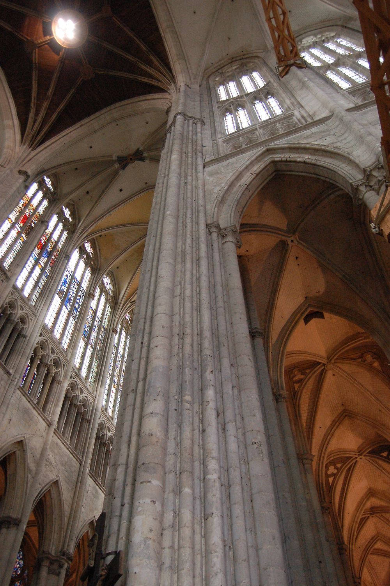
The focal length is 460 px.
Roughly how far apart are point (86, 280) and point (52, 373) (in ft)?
17.5

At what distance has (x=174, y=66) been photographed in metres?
15.4

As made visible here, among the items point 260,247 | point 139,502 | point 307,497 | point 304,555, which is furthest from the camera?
point 260,247

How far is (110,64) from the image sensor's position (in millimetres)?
15992

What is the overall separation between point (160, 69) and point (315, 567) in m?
15.0

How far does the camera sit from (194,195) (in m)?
9.09

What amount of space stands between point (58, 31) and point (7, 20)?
158cm

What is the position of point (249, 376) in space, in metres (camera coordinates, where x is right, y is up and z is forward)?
(0.71, -1.09, 5.94)

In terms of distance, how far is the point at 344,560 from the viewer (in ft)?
52.5

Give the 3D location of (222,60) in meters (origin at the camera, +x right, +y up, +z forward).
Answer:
(1.01, 8.46, 16.53)

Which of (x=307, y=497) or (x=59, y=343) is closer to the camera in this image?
(x=307, y=497)

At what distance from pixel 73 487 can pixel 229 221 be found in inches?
359

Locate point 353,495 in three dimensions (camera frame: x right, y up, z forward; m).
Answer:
(7.01, -8.96, 20.09)

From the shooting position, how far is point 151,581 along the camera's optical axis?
3.61 m

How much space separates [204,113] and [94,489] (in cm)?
1191

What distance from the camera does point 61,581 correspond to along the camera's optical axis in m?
11.1

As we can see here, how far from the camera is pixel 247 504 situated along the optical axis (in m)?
4.58

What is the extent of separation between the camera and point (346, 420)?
1834cm

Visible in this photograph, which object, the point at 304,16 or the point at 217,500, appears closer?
the point at 217,500

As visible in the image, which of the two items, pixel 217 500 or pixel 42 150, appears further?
pixel 42 150

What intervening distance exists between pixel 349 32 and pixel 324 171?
9688mm

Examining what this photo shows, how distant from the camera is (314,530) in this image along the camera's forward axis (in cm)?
892

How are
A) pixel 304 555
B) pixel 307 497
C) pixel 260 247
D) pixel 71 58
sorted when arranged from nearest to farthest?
pixel 304 555 < pixel 307 497 < pixel 260 247 < pixel 71 58
